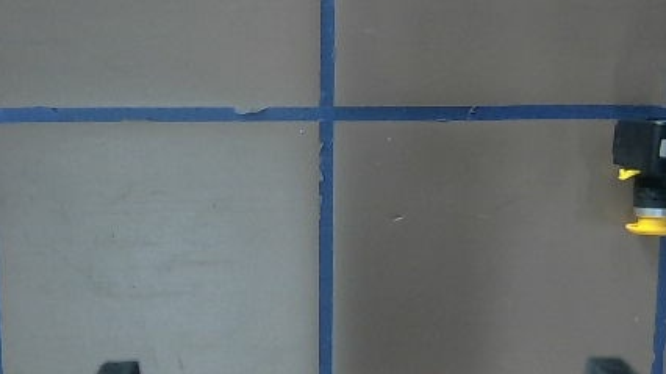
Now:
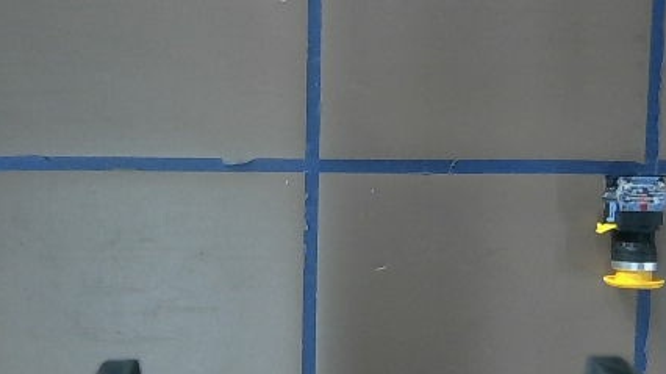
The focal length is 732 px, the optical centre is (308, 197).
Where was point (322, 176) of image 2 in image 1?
[337, 124]
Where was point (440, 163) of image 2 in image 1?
[458, 109]
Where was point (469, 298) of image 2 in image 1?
[488, 247]
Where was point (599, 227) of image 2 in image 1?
[621, 173]
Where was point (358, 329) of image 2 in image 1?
[376, 280]
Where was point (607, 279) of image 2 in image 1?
[629, 226]
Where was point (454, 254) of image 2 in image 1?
[472, 203]
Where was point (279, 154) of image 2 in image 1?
[292, 102]
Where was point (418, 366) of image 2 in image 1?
[436, 317]
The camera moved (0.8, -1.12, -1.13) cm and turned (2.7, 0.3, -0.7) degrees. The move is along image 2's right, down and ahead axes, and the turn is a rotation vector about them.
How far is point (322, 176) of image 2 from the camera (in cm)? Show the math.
Match in image 1: (337, 124)
Lens distortion: small
Without the rotation = (337, 124) rotated by (-2.7, -0.3, 0.7) degrees = (334, 159)
Shift in y = 159 - 176 = -17 px
Pixels from centre = 159 - 197 = -38 px
Depth = (focal length * move down - pixels from centre * move ahead) / shift = (732 * (-1.12) - (-38) * (-1.13)) / (-17) = (-819.84 - 42.94) / (-17) = -862.78 / (-17) = 50.8 cm
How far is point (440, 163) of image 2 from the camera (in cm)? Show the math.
Match in image 1: (458, 109)
Lens distortion: small
Without the rotation = (458, 109) rotated by (-2.7, -0.3, 0.7) degrees = (454, 146)
Shift in y = 146 - 163 = -17 px
Pixels from centre = 146 - 197 = -51 px
Depth = (focal length * move down - pixels from centre * move ahead) / shift = (732 * (-1.12) - (-51) * (-1.13)) / (-17) = (-819.84 - 57.63) / (-17) = -877.47 / (-17) = 51.6 cm
